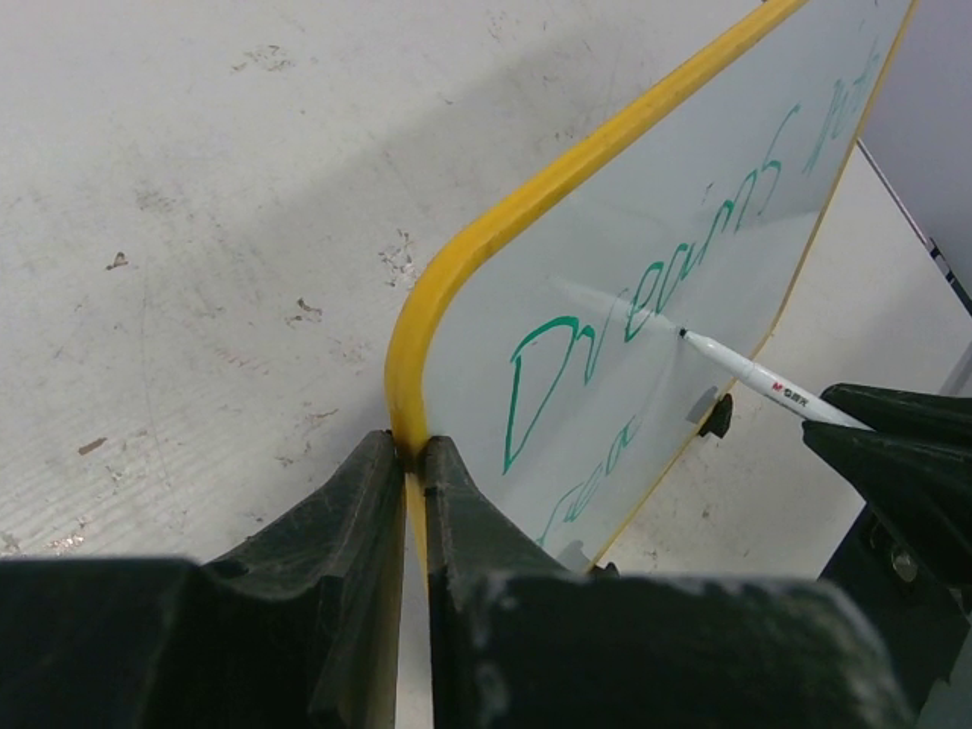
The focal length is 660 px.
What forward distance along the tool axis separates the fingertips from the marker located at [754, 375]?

About 9 cm

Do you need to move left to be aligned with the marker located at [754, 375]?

No

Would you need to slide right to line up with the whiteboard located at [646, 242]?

Yes

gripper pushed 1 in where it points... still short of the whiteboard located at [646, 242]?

Yes

